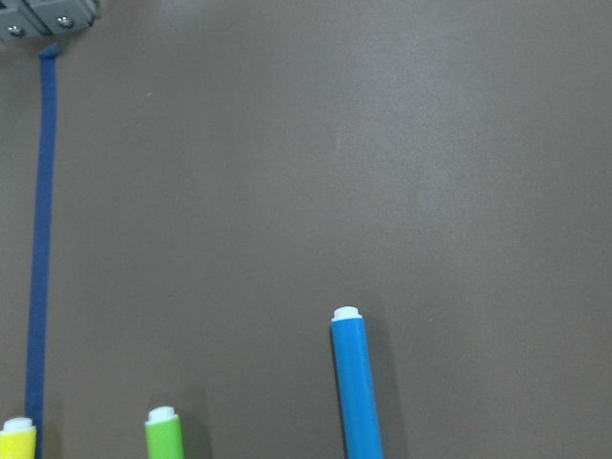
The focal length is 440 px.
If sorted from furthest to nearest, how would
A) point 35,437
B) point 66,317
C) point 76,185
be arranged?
1. point 76,185
2. point 66,317
3. point 35,437

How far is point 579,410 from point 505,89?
17.3 cm

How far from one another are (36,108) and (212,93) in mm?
115

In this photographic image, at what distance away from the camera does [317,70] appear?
270 mm

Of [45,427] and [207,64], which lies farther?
[207,64]

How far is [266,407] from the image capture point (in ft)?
0.710

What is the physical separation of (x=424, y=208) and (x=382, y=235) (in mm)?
27

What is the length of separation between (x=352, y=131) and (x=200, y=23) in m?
0.128

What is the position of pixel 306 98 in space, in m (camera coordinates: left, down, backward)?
(0.000, -0.078, -0.265)

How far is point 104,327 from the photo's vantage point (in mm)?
236

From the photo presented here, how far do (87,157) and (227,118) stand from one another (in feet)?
0.289

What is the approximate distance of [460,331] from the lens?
0.219 m

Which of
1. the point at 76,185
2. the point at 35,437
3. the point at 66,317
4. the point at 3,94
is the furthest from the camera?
the point at 3,94

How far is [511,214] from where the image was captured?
0.234 m

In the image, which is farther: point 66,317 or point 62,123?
point 62,123

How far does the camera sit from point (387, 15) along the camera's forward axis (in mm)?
277

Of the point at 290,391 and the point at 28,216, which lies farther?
the point at 28,216

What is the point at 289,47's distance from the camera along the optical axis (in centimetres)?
27.7

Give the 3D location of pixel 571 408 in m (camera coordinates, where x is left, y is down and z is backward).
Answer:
(-0.123, 0.084, -0.204)

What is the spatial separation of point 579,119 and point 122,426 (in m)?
0.293

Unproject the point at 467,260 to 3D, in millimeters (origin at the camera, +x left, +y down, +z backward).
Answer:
(-83, 17, -229)

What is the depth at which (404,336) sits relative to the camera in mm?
220

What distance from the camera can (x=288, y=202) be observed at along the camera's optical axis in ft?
0.811
